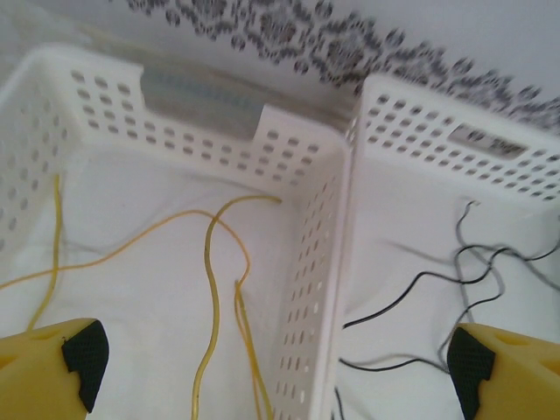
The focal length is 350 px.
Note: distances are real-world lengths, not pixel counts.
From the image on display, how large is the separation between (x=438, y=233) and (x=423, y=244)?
0.022m

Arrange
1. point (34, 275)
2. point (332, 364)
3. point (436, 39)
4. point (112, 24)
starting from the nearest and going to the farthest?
point (332, 364), point (34, 275), point (436, 39), point (112, 24)

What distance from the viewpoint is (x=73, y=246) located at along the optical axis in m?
0.244

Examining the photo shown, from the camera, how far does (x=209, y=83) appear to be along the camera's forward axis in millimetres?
230

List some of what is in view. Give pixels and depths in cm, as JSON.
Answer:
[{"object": "small white basket", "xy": [106, 130], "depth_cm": 26.6}]

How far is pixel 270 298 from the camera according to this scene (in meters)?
0.258

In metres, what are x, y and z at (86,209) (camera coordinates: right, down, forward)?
(-0.141, -0.002, 0.256)

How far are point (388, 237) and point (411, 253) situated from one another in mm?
25

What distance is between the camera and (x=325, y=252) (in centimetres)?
20.9

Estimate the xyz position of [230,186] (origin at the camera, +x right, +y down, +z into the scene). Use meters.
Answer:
(-0.036, -0.021, 0.284)

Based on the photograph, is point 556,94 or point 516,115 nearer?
point 556,94

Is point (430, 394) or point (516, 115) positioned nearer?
point (430, 394)

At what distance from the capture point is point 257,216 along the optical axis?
0.922 feet

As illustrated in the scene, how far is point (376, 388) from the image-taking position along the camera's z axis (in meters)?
0.252

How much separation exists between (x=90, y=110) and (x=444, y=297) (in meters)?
0.318

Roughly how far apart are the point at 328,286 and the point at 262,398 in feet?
0.328

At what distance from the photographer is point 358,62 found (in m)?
0.288

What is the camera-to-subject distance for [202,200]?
276 millimetres
